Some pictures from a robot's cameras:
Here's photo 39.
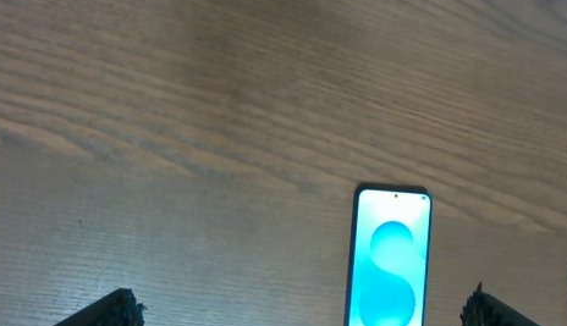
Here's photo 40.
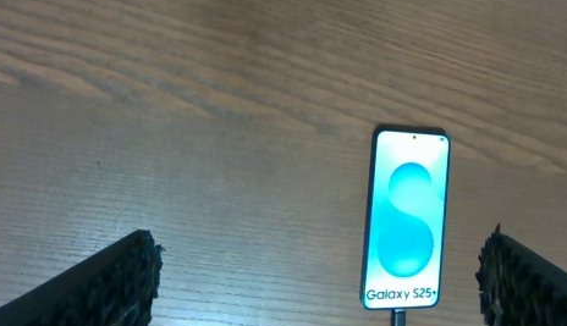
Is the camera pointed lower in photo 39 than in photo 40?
no
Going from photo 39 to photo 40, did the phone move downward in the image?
no
